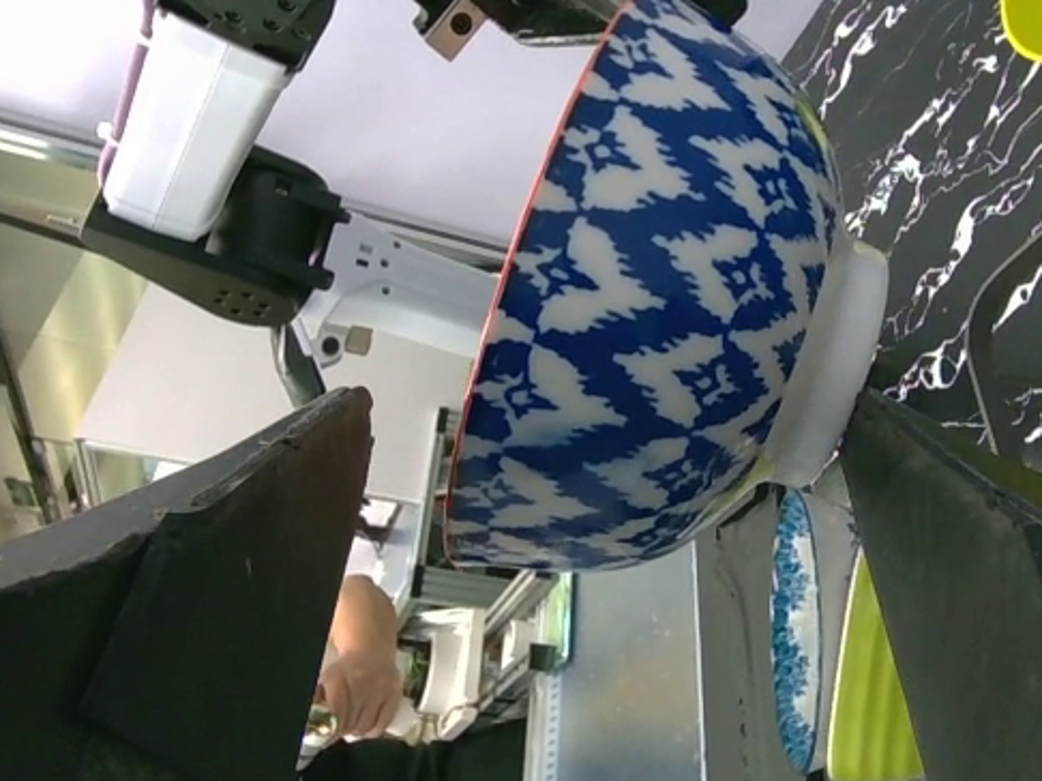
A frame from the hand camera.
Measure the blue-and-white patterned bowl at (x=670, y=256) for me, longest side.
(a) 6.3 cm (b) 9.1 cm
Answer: (b) 9.1 cm
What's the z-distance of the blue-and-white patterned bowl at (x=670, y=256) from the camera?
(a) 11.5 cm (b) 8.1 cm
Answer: (a) 11.5 cm
